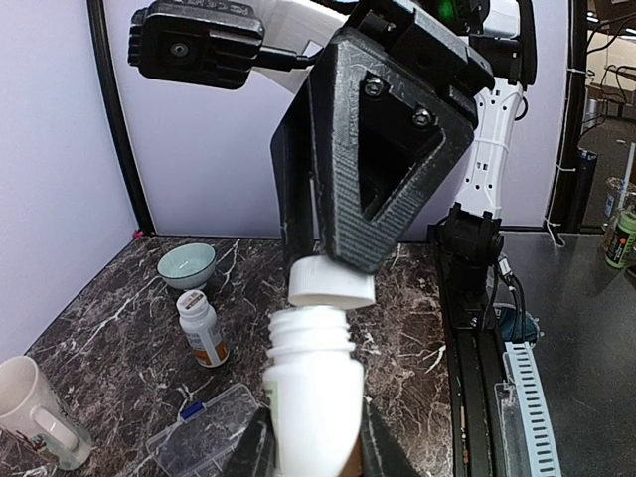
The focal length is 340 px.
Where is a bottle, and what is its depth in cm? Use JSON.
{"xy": [197, 317], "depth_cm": 40.2}
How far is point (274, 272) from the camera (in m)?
0.63
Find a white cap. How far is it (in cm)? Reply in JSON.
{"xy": [319, 282], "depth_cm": 9.3}
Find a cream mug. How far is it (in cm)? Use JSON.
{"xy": [34, 395], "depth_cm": 24.5}
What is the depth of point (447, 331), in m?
0.45
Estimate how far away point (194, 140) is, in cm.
73.4
